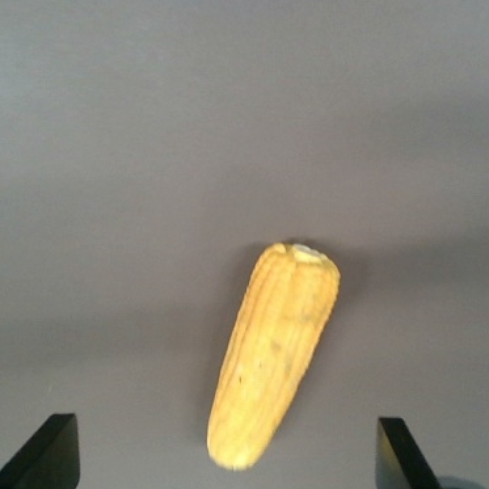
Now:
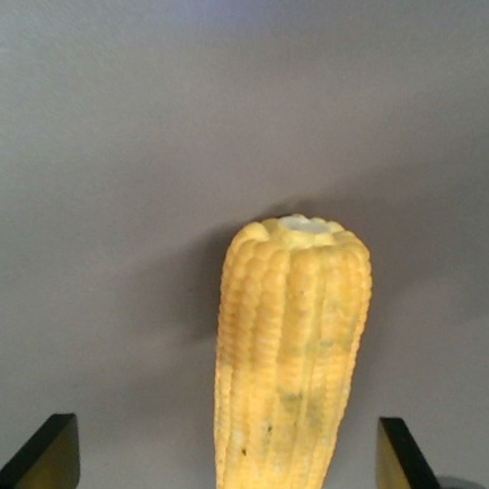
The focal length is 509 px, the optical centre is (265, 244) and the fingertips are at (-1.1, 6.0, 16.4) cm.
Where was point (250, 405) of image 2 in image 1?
[252, 347]
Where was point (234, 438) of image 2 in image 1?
[236, 369]
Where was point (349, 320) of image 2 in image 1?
[320, 309]
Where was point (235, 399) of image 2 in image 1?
[243, 343]
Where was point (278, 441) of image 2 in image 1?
[263, 374]
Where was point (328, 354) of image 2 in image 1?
[304, 325]
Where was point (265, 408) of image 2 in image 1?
[261, 350]
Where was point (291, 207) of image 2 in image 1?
[300, 241]
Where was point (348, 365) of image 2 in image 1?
[314, 336]
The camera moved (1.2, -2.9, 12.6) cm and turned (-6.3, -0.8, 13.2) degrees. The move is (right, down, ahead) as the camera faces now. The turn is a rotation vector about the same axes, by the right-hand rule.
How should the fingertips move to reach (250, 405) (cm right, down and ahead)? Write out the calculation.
In image 1: (252, 347)
Lens distortion: small
Without the rotation = (252, 347) rotated by (6.3, 0.8, -13.2) degrees = (276, 290)
Disparity in y = 290 − 405 = -115 px
Pixels from centre = 290 − 244 = 46 px
Depth = (focal length × move down − pixels from centre × move ahead) ÷ disparity = (509 × (-2.9) − 46 × 12.6) ÷ (-115) = (-1476.1 − 579.6) ÷ (-115) = -2055.7 ÷ (-115) = 17.9 cm
Right of the camera = (x − centre x) × depth ÷ focal length = (250 − 265) × 17.9 ÷ 509 = -0.5 cm
Down from the camera = (y − centre y) × depth ÷ focal length = (405 − 244) × 17.9 ÷ 509 = 5.7 cm
From the fingertips = (right, down, depth) − fingertips = (-0.5, 5.7, 17.9) − (-1.1, 6.0, 16.4) = (0.6, -0.3, 1.5) cm
If I closed now, would that point be between the fingertips? no
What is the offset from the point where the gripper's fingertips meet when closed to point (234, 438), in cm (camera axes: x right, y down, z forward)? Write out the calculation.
In image 1: (236, 369)
Lens distortion: small
Without the rotation = (236, 369) rotated by (6.3, 0.8, -13.2) degrees = (266, 314)
Disparity in y = 314 − 438 = -124 px
Pixels from centre = 314 − 244 = 70 px
Depth = (focal length × move down − pixels from centre × move ahead) ÷ disparity = (509 × (-2.9) − 70 × 12.6) ÷ (-124) = (-1476.1 − 882) ÷ (-124) = -2358.1 ÷ (-124) = 19.0 cm
Right of the camera = (x − centre x) × depth ÷ focal length = (234 − 265) × 19.0 ÷ 509 = -1.2 cm
Down from the camera = (y − centre y) × depth ÷ focal length = (438 − 244) × 19.0 ÷ 509 = 7.2 cm
From the fingertips = (right, down, depth) − fingertips = (-1.2, 7.2, 19.0) − (-1.1, 6.0, 16.4) = (-0.1, 1.2, 2.6) cm
If I closed now, would that point be between the fingertips? no
